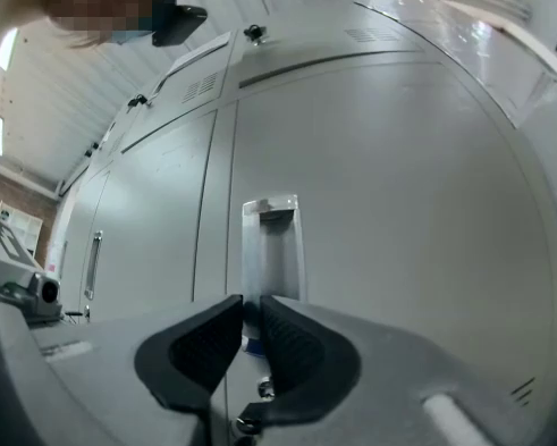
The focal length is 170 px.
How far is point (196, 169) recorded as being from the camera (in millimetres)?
159

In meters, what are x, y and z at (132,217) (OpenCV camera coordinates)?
(-0.186, -0.004, 0.172)

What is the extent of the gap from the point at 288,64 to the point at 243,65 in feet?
0.285

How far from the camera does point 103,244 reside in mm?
180

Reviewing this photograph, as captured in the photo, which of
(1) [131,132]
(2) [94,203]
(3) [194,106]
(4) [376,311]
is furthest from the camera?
(1) [131,132]

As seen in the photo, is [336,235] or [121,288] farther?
[121,288]

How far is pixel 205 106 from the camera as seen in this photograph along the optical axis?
195mm

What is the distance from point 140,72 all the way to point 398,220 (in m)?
2.234

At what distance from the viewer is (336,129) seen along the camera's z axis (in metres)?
0.128

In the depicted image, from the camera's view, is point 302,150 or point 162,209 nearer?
point 302,150

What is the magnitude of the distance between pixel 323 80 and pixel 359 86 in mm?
39

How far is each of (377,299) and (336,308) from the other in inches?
0.94

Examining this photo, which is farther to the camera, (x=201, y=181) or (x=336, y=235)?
(x=201, y=181)

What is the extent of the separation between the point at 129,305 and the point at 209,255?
0.398 ft

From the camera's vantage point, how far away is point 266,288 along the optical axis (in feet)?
0.395

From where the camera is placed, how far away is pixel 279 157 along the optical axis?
135 mm

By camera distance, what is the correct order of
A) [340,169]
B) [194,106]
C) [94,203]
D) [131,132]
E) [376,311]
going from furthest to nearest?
1. [131,132]
2. [94,203]
3. [194,106]
4. [340,169]
5. [376,311]

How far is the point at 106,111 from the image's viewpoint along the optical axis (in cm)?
124.0

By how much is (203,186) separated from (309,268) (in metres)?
0.118

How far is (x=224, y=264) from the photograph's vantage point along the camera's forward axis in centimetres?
12.1

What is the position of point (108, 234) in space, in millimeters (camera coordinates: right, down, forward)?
(-250, 23, 182)

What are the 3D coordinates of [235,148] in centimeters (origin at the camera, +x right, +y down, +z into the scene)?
(-4.1, -7.2, 15.2)

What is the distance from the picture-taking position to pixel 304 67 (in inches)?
6.45
